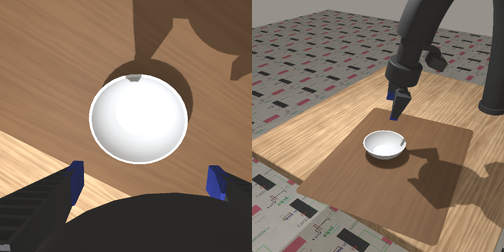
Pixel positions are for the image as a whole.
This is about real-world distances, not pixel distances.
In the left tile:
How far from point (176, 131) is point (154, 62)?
0.283ft

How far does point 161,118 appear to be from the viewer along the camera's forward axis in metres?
0.27

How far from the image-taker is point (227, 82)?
0.24m

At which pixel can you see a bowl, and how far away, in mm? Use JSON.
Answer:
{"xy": [138, 119], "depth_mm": 272}

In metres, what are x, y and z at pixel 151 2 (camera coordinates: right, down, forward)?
(0.027, -0.129, 0.217)

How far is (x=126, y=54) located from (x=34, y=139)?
18.1cm

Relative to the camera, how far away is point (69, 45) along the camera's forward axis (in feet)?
0.81

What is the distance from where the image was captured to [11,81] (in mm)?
273

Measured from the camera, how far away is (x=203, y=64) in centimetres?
23.8

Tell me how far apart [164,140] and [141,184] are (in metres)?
0.10

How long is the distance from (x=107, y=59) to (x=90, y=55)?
2.1cm

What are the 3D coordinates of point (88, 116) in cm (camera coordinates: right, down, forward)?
(-5.1, -1.3, 28.3)

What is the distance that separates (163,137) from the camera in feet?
0.88

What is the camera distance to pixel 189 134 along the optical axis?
278mm

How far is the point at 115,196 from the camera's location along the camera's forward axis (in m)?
0.34

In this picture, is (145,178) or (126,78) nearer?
(126,78)

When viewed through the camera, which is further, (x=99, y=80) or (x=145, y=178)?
(x=145, y=178)
